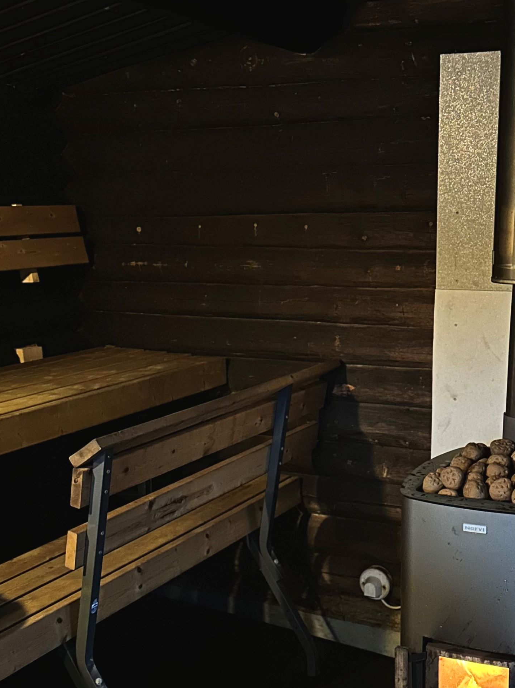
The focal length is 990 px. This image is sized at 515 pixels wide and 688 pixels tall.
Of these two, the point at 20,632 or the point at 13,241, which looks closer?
the point at 20,632

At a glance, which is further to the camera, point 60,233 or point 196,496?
point 60,233

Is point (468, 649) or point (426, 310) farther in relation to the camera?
point (426, 310)

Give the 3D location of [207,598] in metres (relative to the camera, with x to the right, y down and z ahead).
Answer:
(-0.22, 1.10, 4.25)

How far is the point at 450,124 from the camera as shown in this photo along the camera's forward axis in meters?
3.32

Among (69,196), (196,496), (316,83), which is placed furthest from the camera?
(69,196)

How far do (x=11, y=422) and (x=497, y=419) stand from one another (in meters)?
1.59

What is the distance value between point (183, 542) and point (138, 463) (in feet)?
1.58

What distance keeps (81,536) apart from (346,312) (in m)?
1.49

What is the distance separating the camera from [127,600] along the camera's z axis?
2899 millimetres

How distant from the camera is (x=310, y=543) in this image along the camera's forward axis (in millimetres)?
3939

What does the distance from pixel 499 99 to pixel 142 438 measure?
1423 millimetres

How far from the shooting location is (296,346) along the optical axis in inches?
153

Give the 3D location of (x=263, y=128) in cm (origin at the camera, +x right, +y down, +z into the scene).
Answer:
(3, -79, 383)

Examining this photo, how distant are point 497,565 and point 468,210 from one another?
1291mm

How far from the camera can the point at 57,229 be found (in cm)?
425

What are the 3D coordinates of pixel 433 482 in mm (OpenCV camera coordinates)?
(488, 381, 2701)

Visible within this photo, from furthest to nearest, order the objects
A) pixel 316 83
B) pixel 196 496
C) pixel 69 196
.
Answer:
pixel 69 196 → pixel 316 83 → pixel 196 496

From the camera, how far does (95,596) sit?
8.87ft

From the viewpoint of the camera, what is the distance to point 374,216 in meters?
3.62

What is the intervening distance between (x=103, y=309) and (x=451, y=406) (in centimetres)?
173

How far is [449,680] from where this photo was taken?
264cm

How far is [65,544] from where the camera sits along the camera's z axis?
9.50 ft
